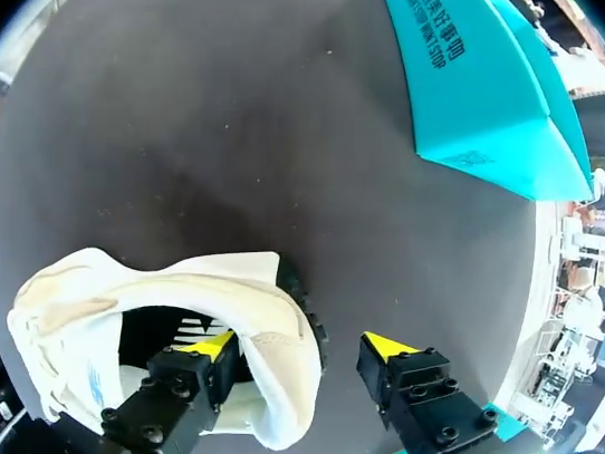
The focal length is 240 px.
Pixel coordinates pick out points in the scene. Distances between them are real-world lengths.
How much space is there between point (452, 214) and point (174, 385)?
265mm

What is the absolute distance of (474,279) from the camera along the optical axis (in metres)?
0.225

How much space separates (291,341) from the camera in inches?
3.08

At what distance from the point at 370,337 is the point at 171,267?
0.462 ft

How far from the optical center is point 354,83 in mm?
191

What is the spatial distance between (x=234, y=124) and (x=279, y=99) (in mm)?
43

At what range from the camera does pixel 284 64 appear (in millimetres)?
177

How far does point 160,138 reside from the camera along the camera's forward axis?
0.156 m

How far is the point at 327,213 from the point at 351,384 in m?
0.166

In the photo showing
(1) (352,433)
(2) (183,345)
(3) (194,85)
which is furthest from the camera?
(1) (352,433)

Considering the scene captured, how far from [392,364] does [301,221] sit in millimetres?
128

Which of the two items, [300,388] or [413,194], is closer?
[300,388]

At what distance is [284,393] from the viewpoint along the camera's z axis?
63 millimetres

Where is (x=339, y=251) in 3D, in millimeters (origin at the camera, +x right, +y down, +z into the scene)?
(30, 19, 186)

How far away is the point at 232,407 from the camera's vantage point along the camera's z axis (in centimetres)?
8.8

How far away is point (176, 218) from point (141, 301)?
0.095 meters

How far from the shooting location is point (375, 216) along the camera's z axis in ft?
0.635

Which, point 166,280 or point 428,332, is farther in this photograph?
point 428,332

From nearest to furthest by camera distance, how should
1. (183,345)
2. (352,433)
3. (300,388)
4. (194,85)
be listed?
(300,388) → (183,345) → (194,85) → (352,433)

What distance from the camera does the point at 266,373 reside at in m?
0.066

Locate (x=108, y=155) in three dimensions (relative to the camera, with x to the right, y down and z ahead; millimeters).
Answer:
(-166, -67, 145)

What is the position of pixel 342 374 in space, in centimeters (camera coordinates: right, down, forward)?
(3.8, 13.7, 18.8)
